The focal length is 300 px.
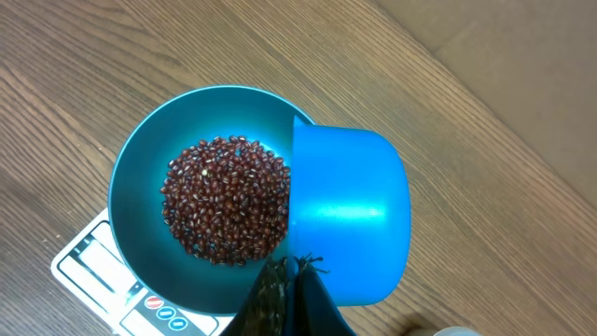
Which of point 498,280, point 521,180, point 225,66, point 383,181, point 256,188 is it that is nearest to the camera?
point 383,181

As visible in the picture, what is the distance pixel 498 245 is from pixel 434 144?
0.152 meters

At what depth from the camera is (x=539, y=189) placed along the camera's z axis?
16.46 inches

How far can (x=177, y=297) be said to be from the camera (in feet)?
0.674

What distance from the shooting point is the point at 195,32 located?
34.7 cm

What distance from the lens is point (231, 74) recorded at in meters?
0.348

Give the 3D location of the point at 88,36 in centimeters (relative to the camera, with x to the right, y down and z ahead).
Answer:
(-22.0, -13.8, 31.8)

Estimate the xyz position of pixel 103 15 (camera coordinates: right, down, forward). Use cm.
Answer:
(-21.0, -16.4, 32.6)

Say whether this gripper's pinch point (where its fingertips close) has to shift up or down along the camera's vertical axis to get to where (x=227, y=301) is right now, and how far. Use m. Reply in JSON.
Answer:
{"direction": "down", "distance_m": 0.063}

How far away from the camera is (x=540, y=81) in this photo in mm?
355

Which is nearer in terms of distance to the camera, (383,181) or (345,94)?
(383,181)

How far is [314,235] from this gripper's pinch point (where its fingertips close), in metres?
0.015

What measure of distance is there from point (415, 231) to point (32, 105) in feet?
1.408

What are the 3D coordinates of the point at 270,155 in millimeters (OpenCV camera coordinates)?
(-24, -11, 291)

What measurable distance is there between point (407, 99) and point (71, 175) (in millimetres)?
390

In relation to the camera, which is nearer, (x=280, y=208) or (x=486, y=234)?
(x=280, y=208)

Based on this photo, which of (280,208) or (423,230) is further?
(423,230)

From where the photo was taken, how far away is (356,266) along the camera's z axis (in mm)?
106

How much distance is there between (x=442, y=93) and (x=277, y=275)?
1.351ft

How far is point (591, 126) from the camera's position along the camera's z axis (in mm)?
354

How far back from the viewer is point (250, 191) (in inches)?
10.74

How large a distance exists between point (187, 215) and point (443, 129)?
0.334m

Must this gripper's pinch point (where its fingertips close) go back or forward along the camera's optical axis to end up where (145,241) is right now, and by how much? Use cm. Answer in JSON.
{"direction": "forward", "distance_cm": 13.4}

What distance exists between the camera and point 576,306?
393 millimetres

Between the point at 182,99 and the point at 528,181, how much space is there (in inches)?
17.93

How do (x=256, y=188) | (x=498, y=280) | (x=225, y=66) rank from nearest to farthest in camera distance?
(x=256, y=188) → (x=225, y=66) → (x=498, y=280)

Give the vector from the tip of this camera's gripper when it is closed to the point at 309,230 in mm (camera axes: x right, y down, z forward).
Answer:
(5, -13, 8)
